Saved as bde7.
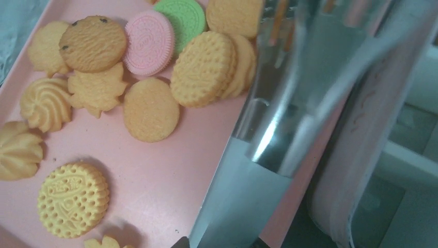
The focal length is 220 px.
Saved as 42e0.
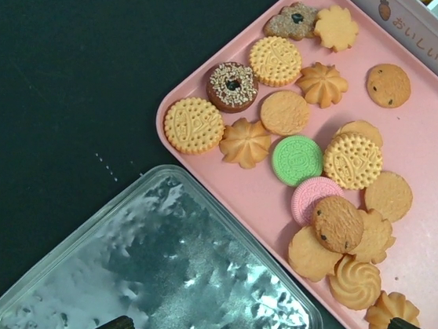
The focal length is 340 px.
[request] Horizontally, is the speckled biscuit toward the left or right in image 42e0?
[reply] right
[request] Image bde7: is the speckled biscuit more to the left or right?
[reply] left
